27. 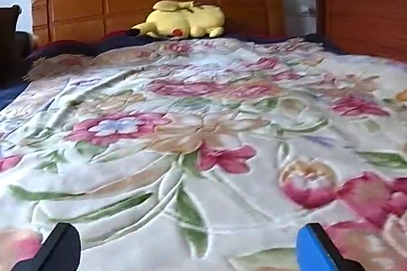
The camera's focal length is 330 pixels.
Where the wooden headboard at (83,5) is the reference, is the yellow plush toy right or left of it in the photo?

right

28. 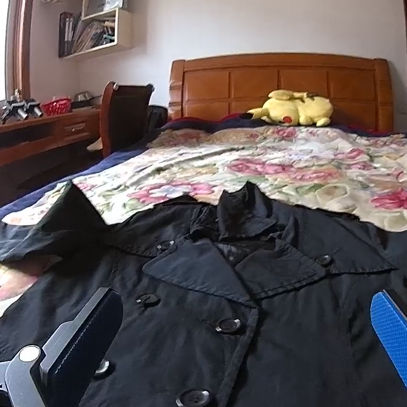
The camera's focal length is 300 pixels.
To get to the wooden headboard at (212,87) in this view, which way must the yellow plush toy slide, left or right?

left

